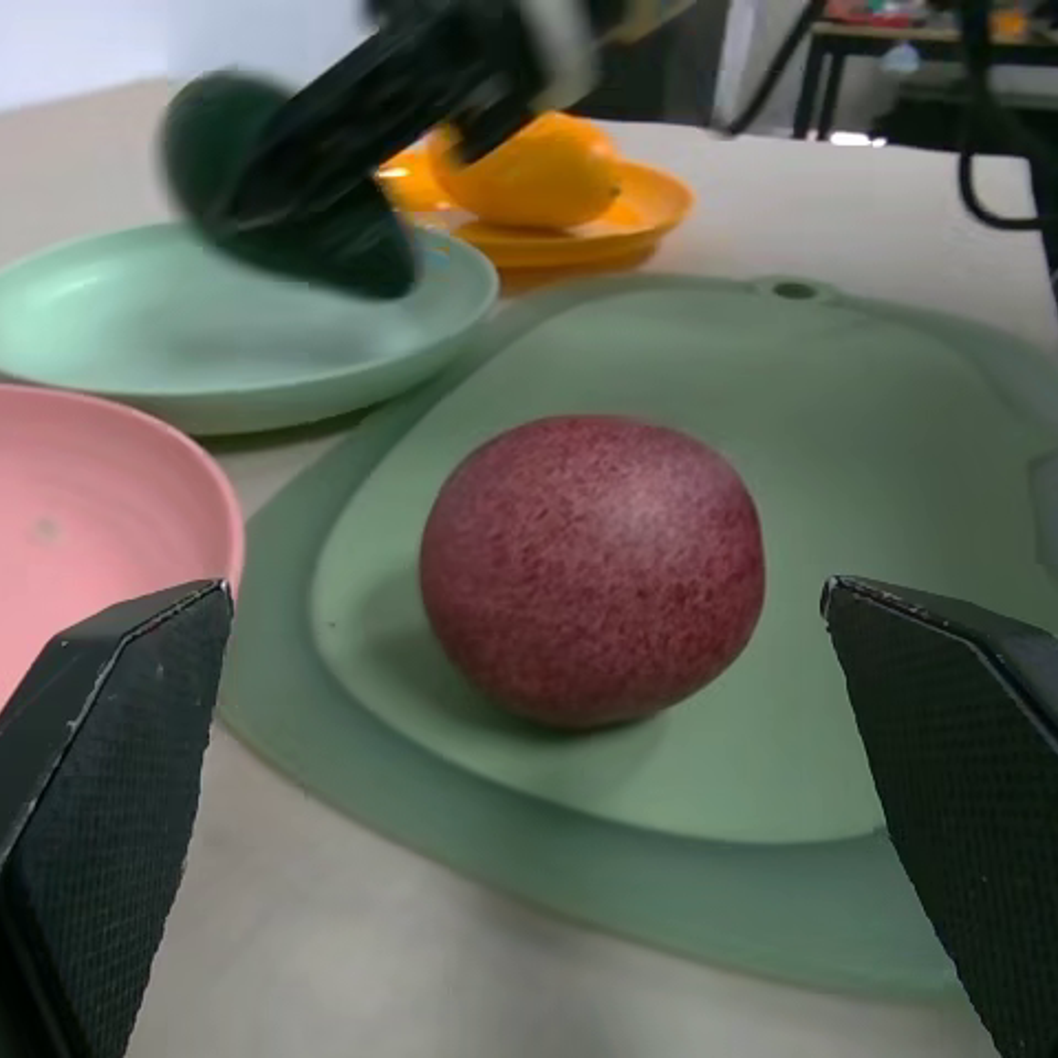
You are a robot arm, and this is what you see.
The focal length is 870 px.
the red-purple fruit camera distance (cm): 14.3
estimated width of the red-purple fruit (cm): 6.1
